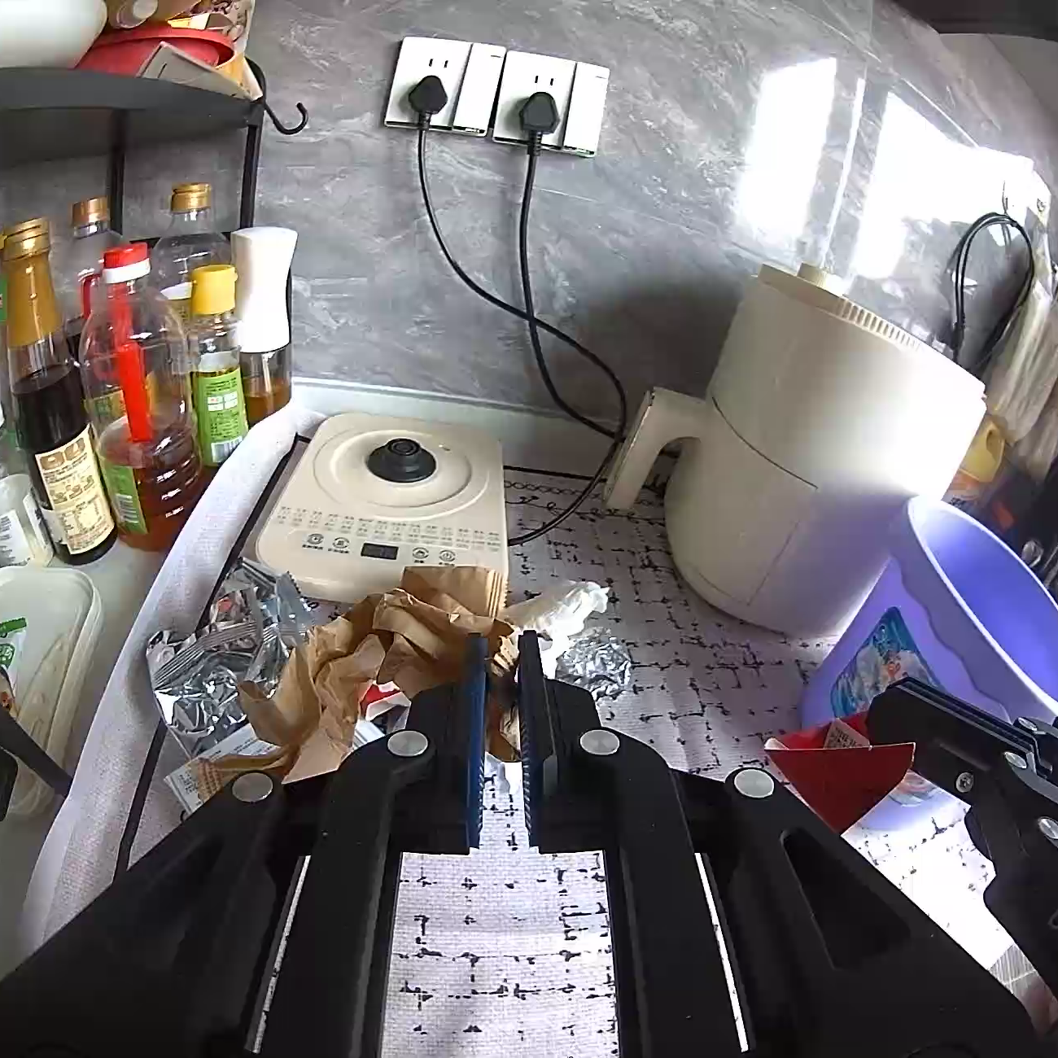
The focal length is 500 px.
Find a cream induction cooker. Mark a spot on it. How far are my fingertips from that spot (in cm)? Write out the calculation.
Where the fingertips would meet: pixel (495, 652), depth ≈ 13.1 cm
Cream induction cooker: pixel (382, 494), depth ≈ 37.4 cm
Ahead = object depth - fingertip depth = 37.4 - 13.1 = 24.3 cm
Right of the fingertips ≈ -8.6 cm
Down from the fingertips ≈ -5.6 cm
Distance = sqrt(ahead^2 + right^2 + down^2) = sqrt(24.3^2 + (-8.6)^2 + (-5.6)^2) = 26.4 cm
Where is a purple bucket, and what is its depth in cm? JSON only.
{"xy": [920, 608], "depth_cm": 18.5}
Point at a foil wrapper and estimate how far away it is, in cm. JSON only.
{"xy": [260, 618], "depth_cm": 22.1}
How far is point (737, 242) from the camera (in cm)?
37.8
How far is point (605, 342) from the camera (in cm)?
44.5
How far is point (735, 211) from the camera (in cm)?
35.9
